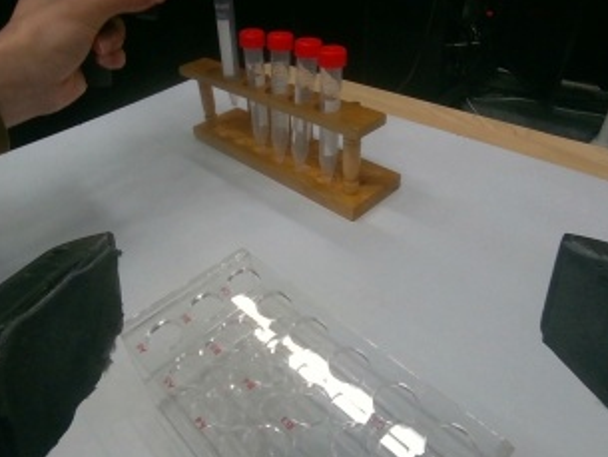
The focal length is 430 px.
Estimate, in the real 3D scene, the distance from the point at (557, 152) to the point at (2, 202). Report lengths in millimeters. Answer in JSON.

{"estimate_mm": 579}

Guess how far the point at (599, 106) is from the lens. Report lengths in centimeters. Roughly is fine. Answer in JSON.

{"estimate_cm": 182}

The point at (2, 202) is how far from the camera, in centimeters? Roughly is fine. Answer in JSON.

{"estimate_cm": 42}

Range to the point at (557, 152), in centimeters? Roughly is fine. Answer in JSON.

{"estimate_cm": 47}

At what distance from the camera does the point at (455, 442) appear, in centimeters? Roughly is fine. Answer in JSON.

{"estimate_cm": 16}

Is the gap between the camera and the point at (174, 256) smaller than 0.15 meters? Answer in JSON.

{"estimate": false}

